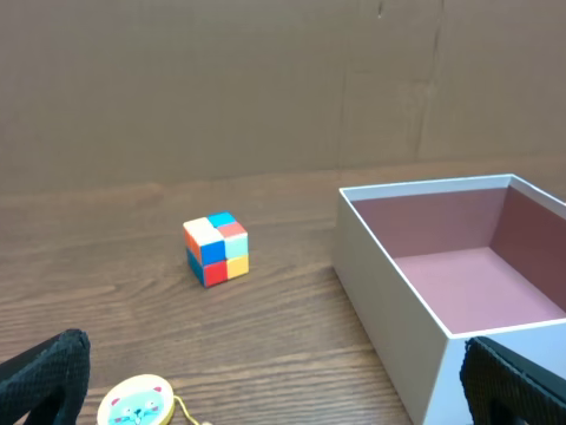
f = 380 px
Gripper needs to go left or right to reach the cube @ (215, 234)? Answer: left
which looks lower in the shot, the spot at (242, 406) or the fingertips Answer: the spot at (242, 406)
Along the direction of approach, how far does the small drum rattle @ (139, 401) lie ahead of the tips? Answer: 10.5 centimeters
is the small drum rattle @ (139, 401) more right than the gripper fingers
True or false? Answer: false
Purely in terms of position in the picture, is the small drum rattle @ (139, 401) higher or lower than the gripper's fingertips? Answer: lower
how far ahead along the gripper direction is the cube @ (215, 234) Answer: 25.3 centimeters
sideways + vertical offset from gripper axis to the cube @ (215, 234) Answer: left 6.0 centimeters, then down 10.9 centimeters
